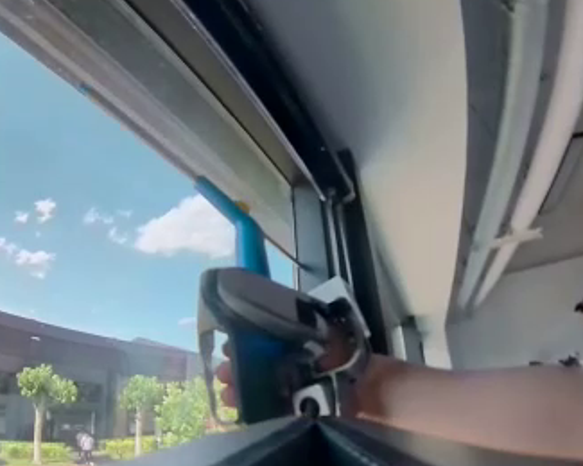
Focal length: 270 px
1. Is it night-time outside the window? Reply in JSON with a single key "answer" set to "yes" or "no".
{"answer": "no"}
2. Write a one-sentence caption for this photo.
An arm reaches toward a window with a blue tool, with a partly cloudy sky and green trees outside.
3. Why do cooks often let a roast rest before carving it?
Resting lets the juices settle back through the meat, so less is lost when it is cut.
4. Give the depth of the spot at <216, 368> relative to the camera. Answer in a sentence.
The spot at <216, 368> is at a depth of 7.0 inches.
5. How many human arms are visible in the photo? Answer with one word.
One
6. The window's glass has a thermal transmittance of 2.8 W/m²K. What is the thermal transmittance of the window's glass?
The window's glass has a thermal transmittance of 2.8 W/m²K.
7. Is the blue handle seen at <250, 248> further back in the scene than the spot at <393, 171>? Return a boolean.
False
